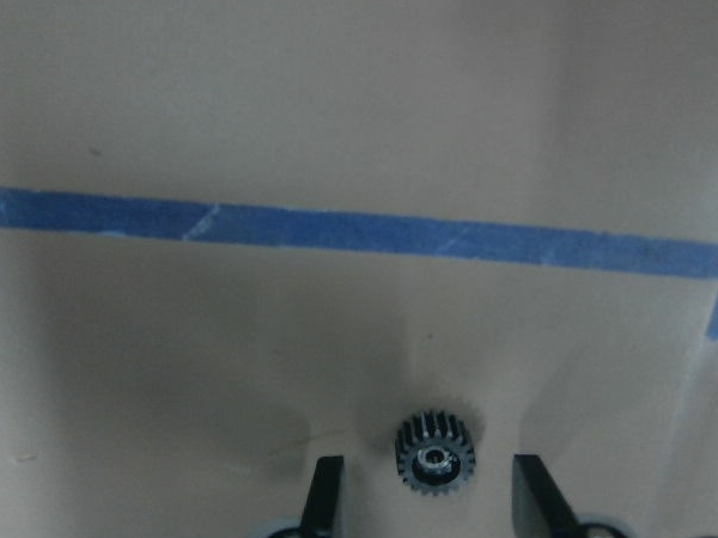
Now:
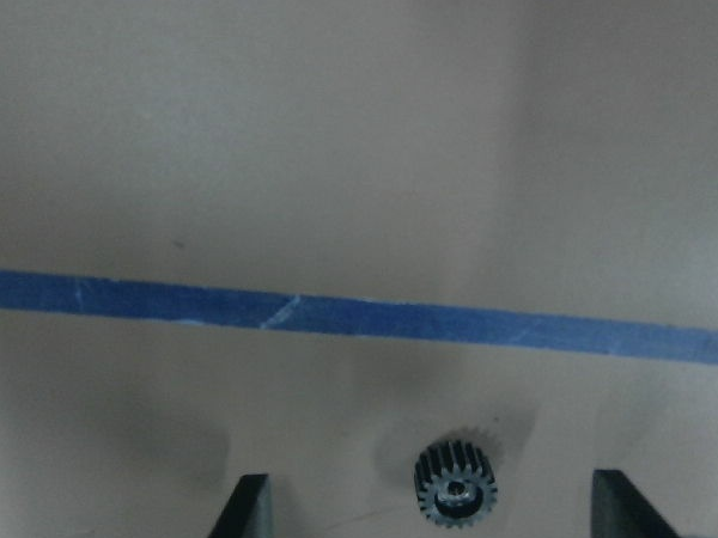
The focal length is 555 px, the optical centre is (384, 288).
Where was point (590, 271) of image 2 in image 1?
[515, 174]
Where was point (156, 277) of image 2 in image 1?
[75, 187]
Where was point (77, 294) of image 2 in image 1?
[1, 207]
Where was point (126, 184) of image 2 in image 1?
[39, 90]
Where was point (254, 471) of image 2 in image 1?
[189, 393]
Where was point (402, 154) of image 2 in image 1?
[310, 51]
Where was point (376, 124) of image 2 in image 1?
[281, 19]
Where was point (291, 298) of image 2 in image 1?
[210, 207]
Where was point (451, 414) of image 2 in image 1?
[384, 331]
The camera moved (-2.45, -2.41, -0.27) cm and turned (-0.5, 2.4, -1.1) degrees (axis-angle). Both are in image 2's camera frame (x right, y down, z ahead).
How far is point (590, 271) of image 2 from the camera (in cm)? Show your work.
In image 1: (515, 174)
Lens distortion: small
Corrected for the turn = (515, 174) rotated by (0.5, -2.4, 1.1) degrees = (493, 172)
Disparity in y = 172 - 271 = -99 px
Pixels from centre = 172 - 288 = -116 px
Depth = (focal length · move down - pixels from centre · move ahead) / disparity = (555 · (-2.41) - (-116) · (-0.27)) / (-99) = (-1337.55 - 31.32) / (-99) = -1368.87 / (-99) = 13.8 cm
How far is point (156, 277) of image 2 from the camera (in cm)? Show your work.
In image 1: (75, 187)
Lens distortion: small
Corrected for the turn = (75, 187) rotated by (0.5, -2.4, 1.1) degrees = (45, 173)
Disparity in x = 45 - 156 = -111 px
Pixels from centre = 45 - 384 = -339 px
Depth = (focal length · move right - pixels from centre · move ahead) / disparity = (555 · (-2.45) - (-339) · (-0.27)) / (-111) = (-1359.75 - 91.53) / (-111) = -1451.28 / (-111) = 13.1 cm
